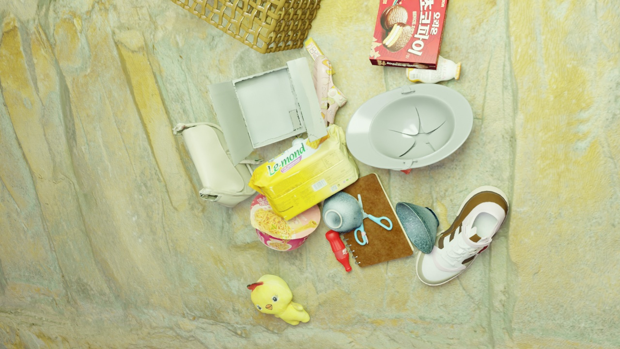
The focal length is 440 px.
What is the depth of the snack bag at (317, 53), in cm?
103.7
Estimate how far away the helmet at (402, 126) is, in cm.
97.0
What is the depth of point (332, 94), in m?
0.98
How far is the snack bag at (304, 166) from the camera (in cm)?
103.8
